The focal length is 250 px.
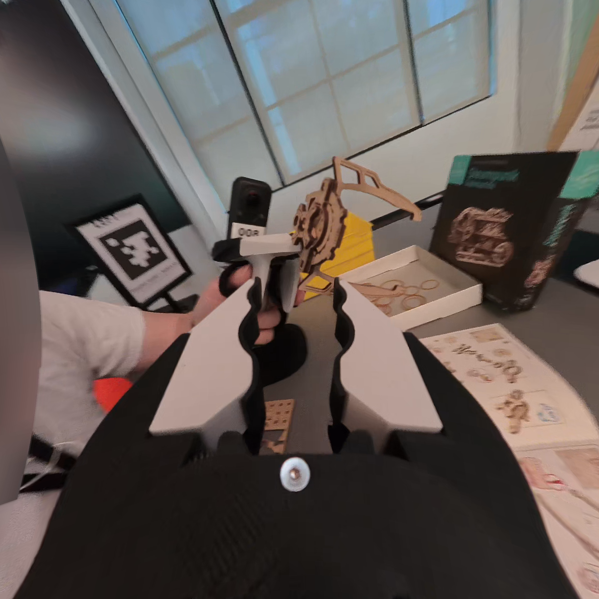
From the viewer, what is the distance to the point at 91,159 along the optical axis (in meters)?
1.19

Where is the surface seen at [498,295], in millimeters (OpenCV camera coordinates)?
(256, -5, 323)

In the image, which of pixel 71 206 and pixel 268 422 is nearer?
pixel 268 422

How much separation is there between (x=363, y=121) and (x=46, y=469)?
3.17 m

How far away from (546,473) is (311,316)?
14.09 inches

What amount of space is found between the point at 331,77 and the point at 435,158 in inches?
52.55

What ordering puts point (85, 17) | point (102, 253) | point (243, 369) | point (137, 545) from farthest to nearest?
point (85, 17) > point (102, 253) > point (243, 369) > point (137, 545)

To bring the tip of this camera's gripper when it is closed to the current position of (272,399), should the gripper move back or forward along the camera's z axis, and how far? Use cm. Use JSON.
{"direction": "forward", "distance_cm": 20.3}

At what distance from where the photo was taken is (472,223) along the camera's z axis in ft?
1.19

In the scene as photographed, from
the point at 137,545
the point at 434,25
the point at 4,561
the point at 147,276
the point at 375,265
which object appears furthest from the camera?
the point at 434,25

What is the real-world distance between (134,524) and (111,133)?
1.60 meters

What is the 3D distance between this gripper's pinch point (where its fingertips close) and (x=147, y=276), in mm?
843

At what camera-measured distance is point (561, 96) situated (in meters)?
2.17

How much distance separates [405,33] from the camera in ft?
7.47

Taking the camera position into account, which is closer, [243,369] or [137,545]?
[137,545]

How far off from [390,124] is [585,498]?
3179mm

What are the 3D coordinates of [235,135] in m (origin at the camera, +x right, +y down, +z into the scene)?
(-0.637, -1.641, 2.511)

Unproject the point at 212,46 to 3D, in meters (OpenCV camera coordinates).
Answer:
(-0.766, -2.220, 2.207)

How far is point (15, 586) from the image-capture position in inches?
8.72

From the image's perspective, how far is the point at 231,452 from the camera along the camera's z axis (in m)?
0.06

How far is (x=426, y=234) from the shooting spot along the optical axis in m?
0.59

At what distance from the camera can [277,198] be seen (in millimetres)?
2732

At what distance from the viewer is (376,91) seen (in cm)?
244.9

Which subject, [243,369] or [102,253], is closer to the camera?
[243,369]

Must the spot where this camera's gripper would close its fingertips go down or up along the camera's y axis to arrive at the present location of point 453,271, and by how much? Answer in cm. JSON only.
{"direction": "up", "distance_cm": 3.1}

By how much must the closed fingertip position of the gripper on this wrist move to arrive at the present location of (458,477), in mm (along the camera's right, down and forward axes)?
(35, 51, -100)

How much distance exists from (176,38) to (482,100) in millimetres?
2944
